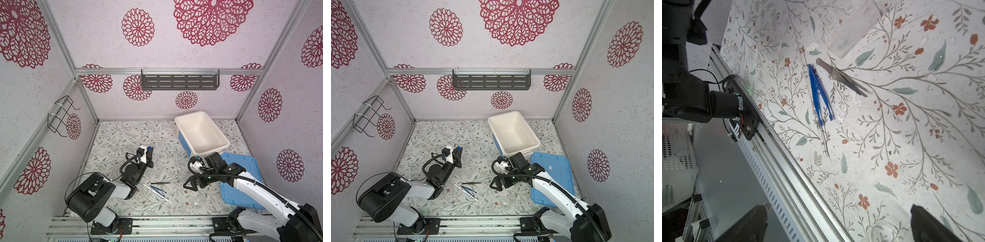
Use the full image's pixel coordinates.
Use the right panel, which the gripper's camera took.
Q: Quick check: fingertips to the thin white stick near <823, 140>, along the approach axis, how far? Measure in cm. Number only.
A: 16.1
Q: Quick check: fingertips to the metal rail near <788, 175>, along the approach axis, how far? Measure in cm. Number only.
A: 17.7
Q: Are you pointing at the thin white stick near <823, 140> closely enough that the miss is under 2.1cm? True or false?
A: False.
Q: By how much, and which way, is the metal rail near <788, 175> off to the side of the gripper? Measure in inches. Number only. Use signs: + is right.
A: -4.0
